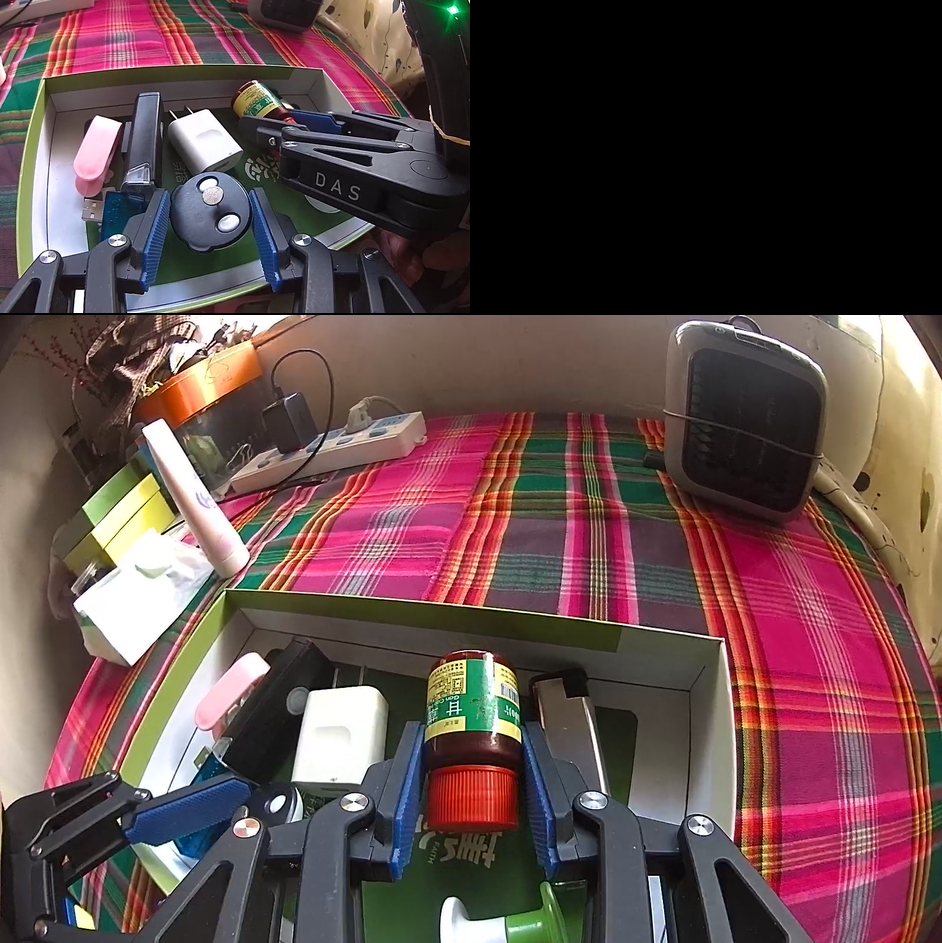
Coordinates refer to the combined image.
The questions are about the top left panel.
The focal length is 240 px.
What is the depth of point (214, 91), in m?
0.19
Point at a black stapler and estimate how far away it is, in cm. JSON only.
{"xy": [143, 140], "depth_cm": 13.0}
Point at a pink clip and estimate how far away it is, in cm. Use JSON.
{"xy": [97, 154], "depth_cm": 12.2}
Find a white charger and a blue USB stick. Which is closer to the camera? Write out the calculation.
White charger: at (204, 140), depth ≈ 14.6 cm
Blue USB stick: at (108, 211), depth ≈ 11.1 cm
Compare the depths: 11.1 < 14.6
Closer: blue USB stick
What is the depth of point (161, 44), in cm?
24.4
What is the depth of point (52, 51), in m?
0.21
